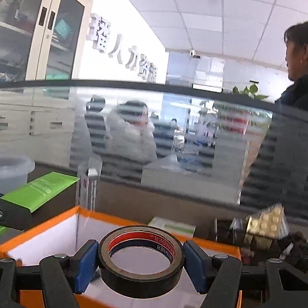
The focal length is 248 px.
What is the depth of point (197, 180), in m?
0.49
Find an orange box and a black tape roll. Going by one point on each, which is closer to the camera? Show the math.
Orange box: pixel (32, 244), depth ≈ 32.8 cm
Black tape roll: pixel (141, 276), depth ≈ 11.9 cm
Comparison: 11.9 < 32.8
Closer to the camera: black tape roll
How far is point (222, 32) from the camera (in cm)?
306.7
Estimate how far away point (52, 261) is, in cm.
9.1
